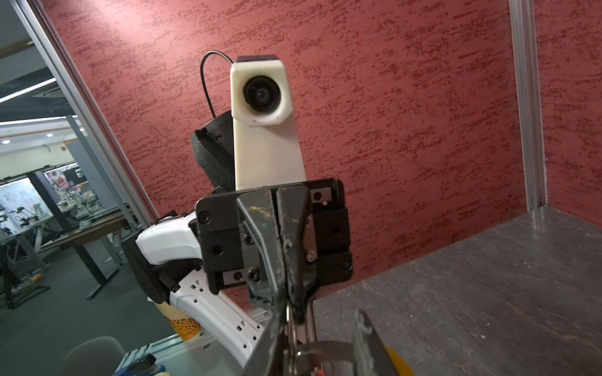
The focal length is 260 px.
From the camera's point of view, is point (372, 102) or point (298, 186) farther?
point (372, 102)

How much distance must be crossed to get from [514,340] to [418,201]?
1.165ft

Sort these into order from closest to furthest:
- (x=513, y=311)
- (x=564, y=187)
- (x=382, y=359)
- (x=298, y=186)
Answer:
(x=382, y=359) < (x=298, y=186) < (x=513, y=311) < (x=564, y=187)

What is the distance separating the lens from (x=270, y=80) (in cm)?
15.3

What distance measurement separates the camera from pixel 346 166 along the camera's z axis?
2.239 feet

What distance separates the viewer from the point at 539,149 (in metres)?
0.674

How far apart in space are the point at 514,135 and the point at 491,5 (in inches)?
12.72

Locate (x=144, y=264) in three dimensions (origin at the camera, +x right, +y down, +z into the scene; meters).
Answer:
(-0.248, 0.113, 0.431)

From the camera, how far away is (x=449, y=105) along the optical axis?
0.653 meters

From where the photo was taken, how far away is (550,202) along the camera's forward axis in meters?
0.706

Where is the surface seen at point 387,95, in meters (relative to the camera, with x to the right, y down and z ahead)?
(0.219, -0.220, 0.636)

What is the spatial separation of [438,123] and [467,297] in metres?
0.400

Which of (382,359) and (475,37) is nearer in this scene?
(382,359)

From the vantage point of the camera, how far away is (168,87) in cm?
60.3

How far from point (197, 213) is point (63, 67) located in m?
0.631

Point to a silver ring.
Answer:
(309, 353)

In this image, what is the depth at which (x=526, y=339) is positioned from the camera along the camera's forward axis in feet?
1.454

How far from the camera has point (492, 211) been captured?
75.2 centimetres
